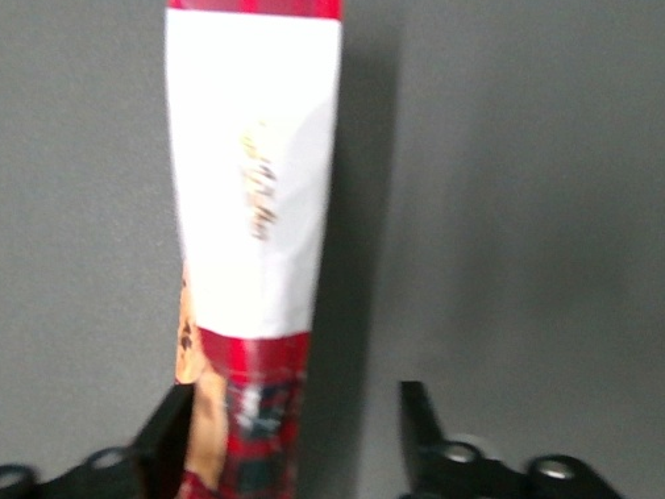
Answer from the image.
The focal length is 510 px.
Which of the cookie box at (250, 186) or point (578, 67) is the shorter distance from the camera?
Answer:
the cookie box at (250, 186)
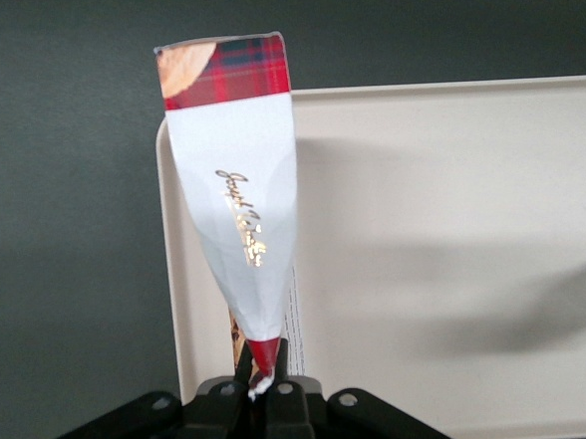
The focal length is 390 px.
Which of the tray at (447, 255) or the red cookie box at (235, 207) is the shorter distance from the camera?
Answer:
the red cookie box
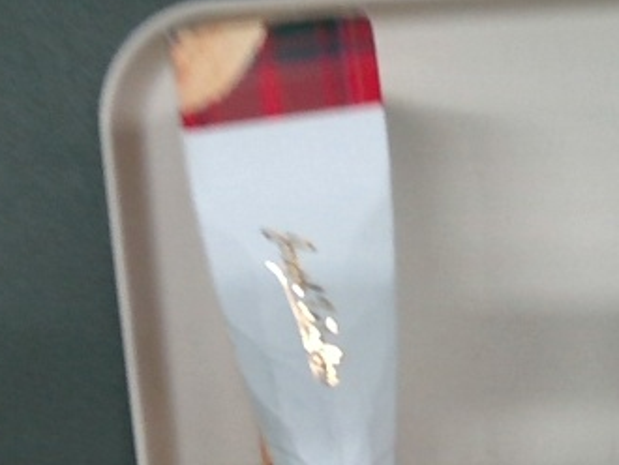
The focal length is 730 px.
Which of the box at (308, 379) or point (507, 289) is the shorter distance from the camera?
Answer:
the box at (308, 379)
